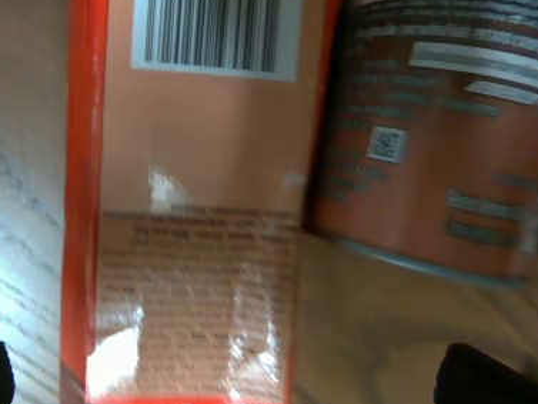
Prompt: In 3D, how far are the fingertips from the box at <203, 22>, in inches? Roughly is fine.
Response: 3

